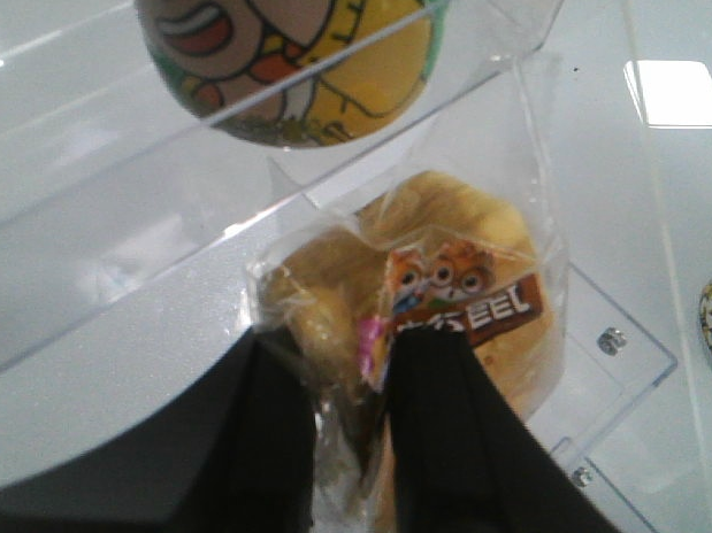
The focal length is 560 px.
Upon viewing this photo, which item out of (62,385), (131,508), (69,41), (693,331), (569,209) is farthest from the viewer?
(69,41)

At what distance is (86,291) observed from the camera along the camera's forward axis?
31.5 centimetres

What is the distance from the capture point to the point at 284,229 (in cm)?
34.1

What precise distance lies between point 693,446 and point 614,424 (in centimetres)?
4.0

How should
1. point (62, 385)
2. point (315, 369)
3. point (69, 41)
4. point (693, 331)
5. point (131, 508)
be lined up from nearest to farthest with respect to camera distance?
point (131, 508)
point (315, 369)
point (62, 385)
point (693, 331)
point (69, 41)

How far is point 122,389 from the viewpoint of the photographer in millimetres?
290

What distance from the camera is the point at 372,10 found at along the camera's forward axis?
0.11m

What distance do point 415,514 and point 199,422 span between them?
33 millimetres

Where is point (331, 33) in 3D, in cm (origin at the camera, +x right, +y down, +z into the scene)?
(-0.5, -4.7, 11.1)

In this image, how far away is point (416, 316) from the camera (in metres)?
0.12

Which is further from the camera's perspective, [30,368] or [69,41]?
[69,41]

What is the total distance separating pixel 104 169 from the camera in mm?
353

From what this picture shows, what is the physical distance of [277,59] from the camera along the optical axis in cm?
11.3

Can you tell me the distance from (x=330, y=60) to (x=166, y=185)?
10.24 inches

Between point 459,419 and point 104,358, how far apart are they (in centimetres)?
25.8

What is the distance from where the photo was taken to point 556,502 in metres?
0.07

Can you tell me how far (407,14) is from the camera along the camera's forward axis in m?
0.12

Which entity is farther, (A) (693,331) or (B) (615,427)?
(A) (693,331)

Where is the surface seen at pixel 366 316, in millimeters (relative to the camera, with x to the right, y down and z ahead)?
(2, 9, 102)

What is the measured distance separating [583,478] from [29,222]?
33.1cm

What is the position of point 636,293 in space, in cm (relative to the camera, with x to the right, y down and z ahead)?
(16.3, 1.6, 33.1)

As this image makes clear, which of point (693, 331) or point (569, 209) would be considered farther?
point (569, 209)

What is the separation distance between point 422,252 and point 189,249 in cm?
24.5
